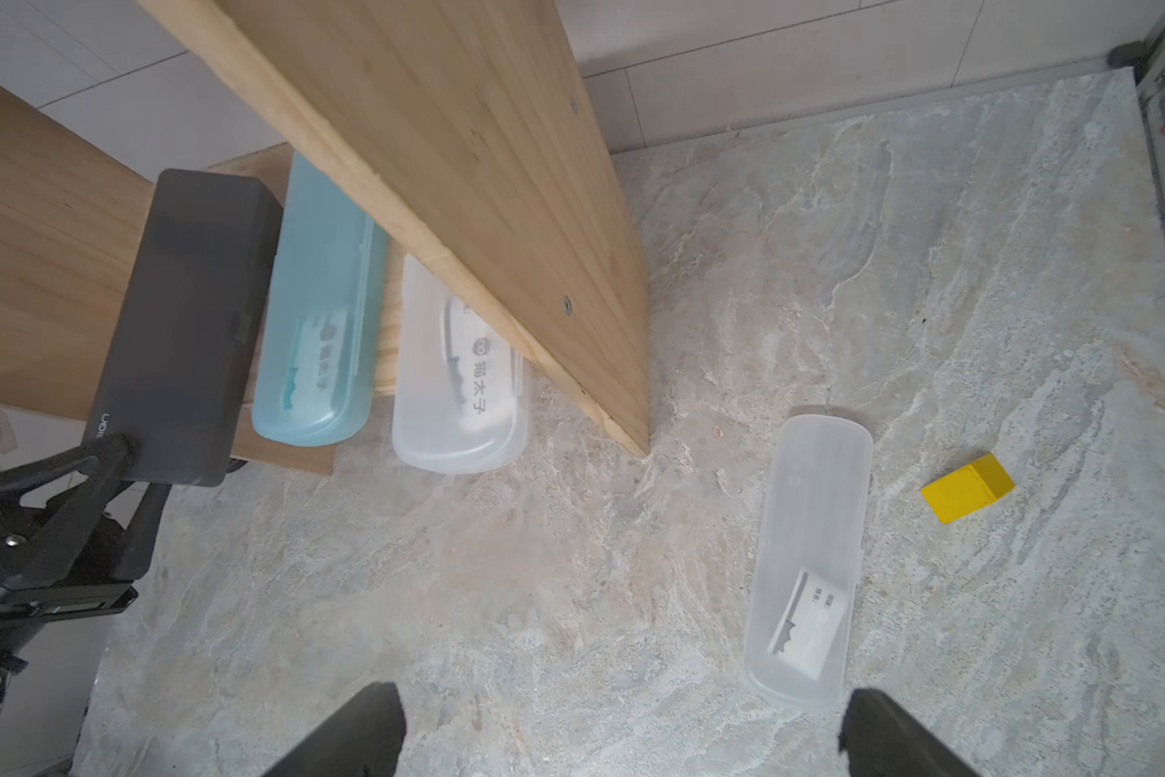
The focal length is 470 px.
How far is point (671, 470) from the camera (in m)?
0.439
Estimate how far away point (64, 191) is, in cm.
34.6
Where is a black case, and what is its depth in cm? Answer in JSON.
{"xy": [194, 301], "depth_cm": 30.6}
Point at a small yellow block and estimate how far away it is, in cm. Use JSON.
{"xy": [980, 483], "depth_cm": 34.2}
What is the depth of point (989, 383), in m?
0.379
